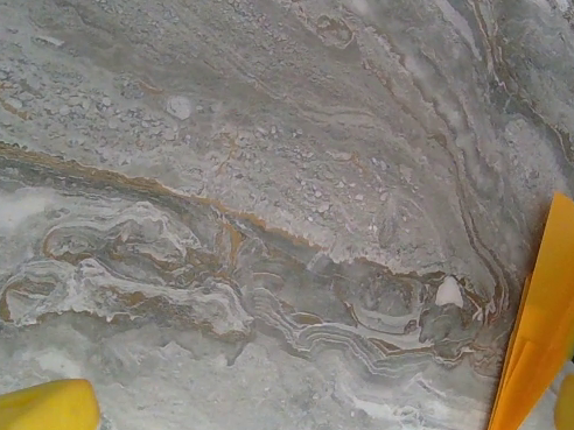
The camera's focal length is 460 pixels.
> Would you say pixel x=377, y=7 sits under 10 cm away from the camera?
no
> Pixel x=98, y=395 and the plane at x=551, y=324: which is further from the camera?
plane at x=551, y=324
> Tell me if pixel x=259, y=382 is farther away than pixel x=519, y=260.
no
> what depth is pixel x=354, y=68 at
(Unit: cm) Just the number.
24.5
> Would you say pixel x=463, y=268 is behind pixel x=253, y=143, depth-wise, from the camera's view?
yes
